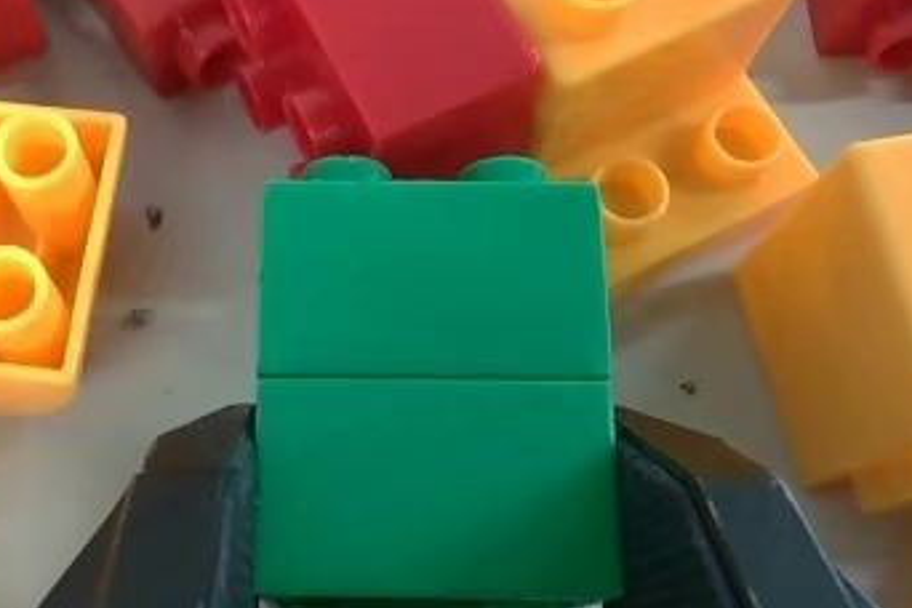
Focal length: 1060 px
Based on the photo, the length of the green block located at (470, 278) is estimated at 2.9 centimeters.
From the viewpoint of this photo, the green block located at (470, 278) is 9.0 centimeters away.
